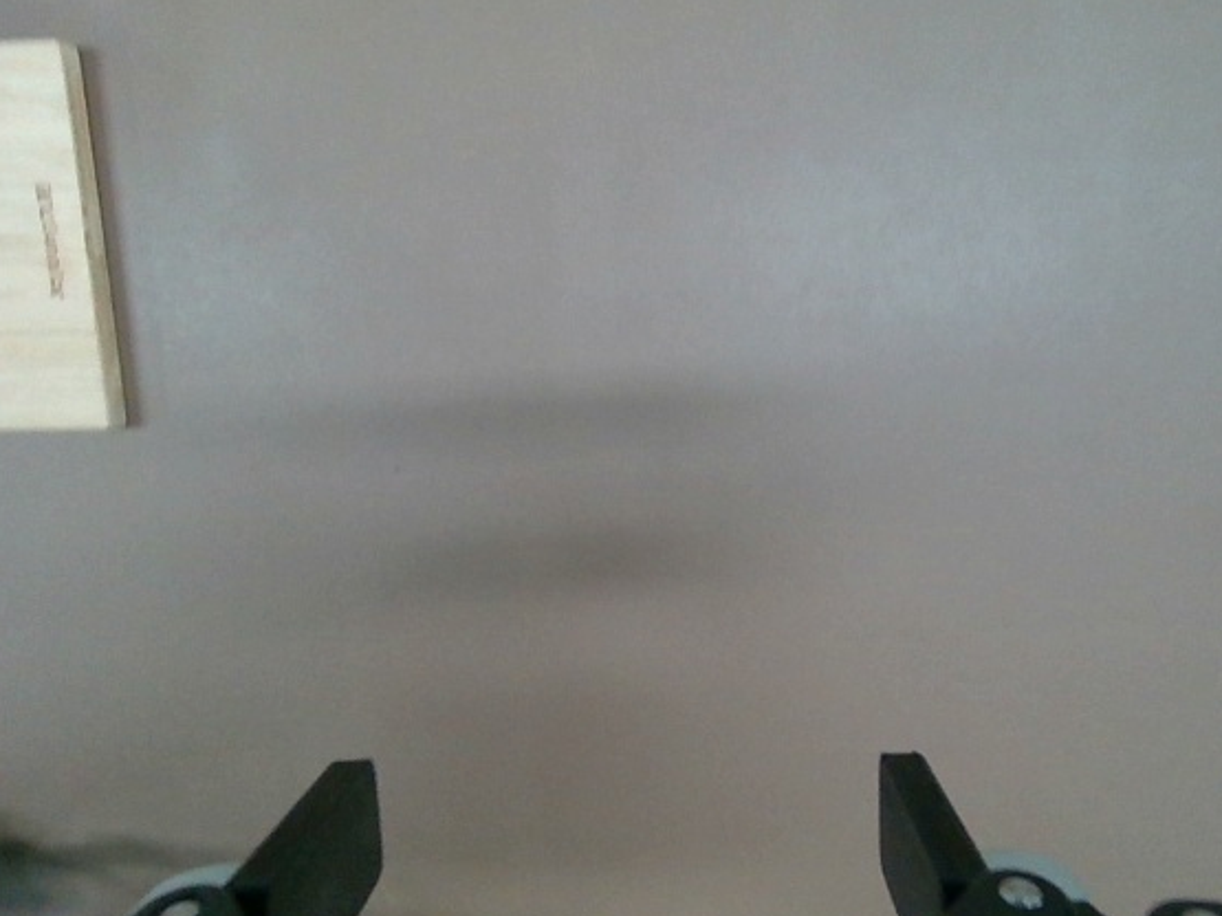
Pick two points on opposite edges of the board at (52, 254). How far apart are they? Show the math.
Real span ≈ 24.0 cm
Opposite edges: (52, 40), (52, 428)
Span in pixels = 428 - 40 = 388 px
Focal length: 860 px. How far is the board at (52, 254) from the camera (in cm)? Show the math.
Depth = focal length · real span / span in pixels = 860 · 24.0 / 388 = 53.2 cm
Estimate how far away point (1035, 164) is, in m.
0.489
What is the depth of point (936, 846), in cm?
11.7
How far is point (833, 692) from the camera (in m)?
0.556
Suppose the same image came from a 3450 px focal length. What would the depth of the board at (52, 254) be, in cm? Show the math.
Depth = focal length · real span / span in pixels = 3450 · 24.0 / 388 = 213.4 cm
